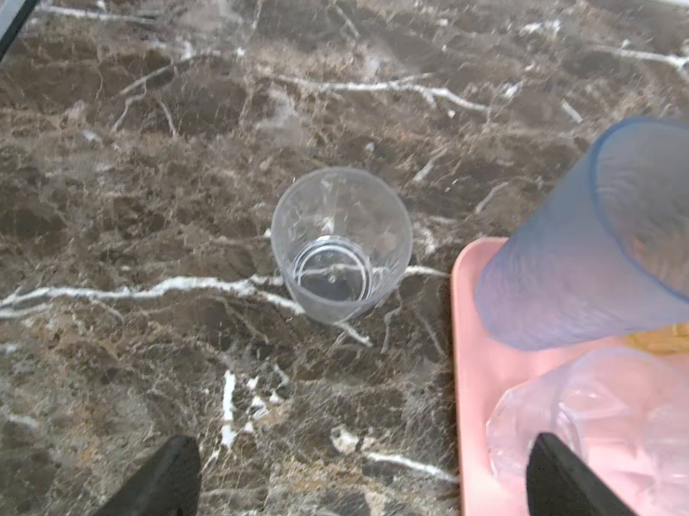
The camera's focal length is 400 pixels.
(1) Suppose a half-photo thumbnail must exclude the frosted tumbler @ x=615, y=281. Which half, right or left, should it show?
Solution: Left.
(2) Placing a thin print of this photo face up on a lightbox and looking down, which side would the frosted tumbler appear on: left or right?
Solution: Right.
